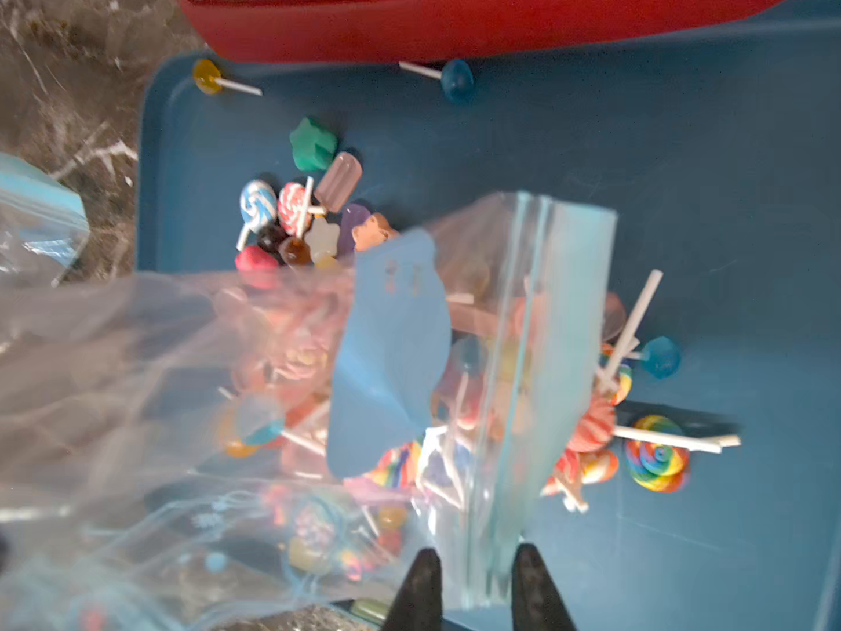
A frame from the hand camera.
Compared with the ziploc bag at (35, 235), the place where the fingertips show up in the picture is lower.
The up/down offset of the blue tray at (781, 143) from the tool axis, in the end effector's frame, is 86 mm up.
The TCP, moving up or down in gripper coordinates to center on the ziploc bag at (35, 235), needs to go 29 mm up.
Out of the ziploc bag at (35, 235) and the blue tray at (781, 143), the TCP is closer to the blue tray.
